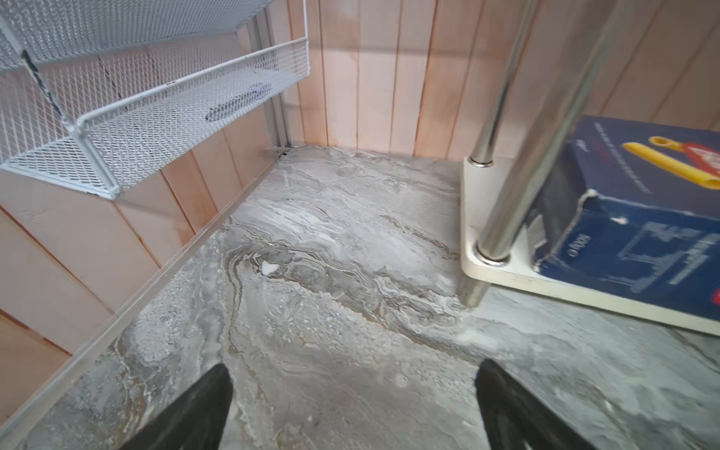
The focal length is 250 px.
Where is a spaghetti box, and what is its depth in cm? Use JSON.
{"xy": [623, 221], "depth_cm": 15.5}
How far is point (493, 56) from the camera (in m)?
0.396
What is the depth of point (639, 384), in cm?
20.5
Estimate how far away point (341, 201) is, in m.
0.384
